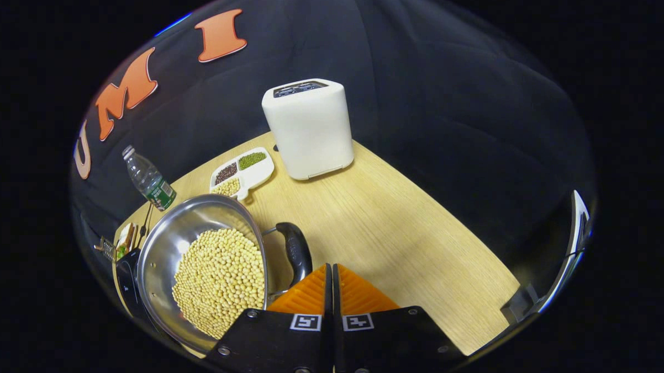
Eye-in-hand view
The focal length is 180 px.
the wooden table at (395,230) depth estimate:
191 mm
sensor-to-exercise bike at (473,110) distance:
exercise bike not found
closer to viewer the white toaster at (312,128) vs the surface at (256,177):
the white toaster at (312,128)
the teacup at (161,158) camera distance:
not in this picture
